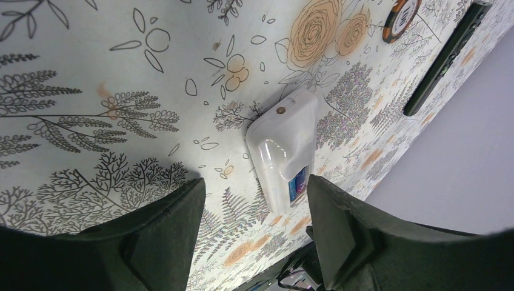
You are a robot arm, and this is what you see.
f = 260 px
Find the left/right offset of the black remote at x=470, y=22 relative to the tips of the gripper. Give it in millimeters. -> 247 mm to the right
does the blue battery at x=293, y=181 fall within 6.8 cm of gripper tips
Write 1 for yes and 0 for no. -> 1
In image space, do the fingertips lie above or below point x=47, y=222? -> above
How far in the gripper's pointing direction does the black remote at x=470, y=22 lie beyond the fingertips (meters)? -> 0.222 m
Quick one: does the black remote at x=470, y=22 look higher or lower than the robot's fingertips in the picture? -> higher
